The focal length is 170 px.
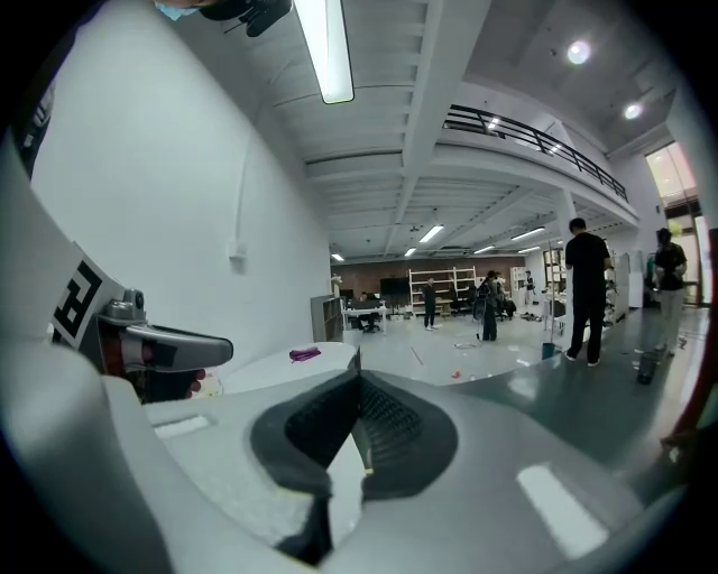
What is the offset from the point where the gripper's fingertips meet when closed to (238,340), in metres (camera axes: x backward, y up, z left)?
(-0.601, -0.215, 0.606)

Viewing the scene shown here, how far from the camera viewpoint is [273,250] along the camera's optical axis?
3.566 feet

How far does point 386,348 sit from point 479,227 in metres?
3.824

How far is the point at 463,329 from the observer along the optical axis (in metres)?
4.157

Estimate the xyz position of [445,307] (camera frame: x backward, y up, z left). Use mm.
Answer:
(-5309, -722, -2807)

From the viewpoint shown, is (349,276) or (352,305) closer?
(352,305)

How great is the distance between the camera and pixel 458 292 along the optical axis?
5.014 meters

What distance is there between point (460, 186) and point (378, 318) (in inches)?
153.55

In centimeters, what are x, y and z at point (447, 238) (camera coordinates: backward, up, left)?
(-431.6, 133.6, -235.5)

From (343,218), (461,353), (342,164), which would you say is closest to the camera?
(342,164)

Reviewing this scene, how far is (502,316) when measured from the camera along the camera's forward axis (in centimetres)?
425.0

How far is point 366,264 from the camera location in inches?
202.78

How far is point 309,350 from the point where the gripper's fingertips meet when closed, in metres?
0.894

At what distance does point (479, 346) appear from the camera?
2.892m

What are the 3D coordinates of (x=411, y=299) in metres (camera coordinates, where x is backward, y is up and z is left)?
(-5.040, -0.417, -1.496)

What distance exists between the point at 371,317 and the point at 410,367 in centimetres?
229.2

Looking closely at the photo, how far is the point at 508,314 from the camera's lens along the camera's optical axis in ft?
13.923

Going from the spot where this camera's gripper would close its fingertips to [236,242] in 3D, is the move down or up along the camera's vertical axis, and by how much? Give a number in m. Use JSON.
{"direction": "up", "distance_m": 0.262}

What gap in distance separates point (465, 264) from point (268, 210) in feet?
17.784

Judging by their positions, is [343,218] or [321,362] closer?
[321,362]

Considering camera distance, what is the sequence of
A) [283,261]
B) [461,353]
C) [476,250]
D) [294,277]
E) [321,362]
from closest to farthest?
[321,362], [283,261], [294,277], [461,353], [476,250]

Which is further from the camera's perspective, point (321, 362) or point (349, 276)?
point (349, 276)

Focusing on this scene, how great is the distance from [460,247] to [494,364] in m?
3.812

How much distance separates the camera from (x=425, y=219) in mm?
3552

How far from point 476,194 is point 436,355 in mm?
3015

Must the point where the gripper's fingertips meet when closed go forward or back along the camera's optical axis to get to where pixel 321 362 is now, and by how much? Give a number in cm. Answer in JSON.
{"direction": "forward", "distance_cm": 69.1}

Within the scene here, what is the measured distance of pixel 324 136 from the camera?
1309 mm
